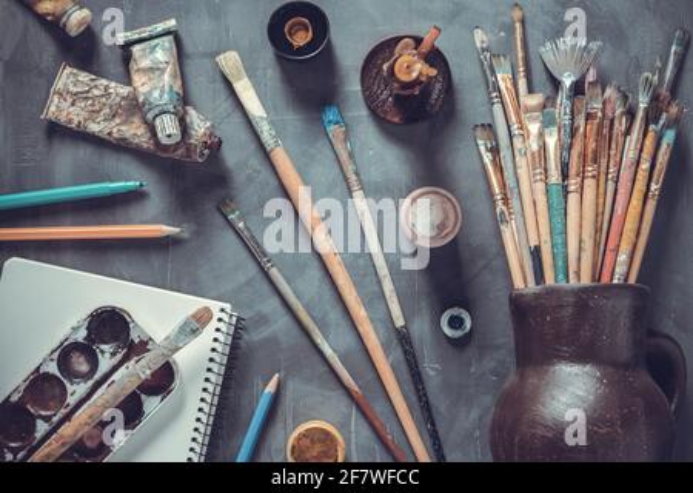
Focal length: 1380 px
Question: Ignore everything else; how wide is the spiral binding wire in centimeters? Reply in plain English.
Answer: 0.9 cm or so.

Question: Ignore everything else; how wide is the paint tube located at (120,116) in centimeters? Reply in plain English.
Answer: 3.1 cm or so.

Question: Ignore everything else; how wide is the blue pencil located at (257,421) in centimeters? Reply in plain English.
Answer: 0.7 cm or so.

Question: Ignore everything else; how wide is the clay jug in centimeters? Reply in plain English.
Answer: 10.2 cm or so.

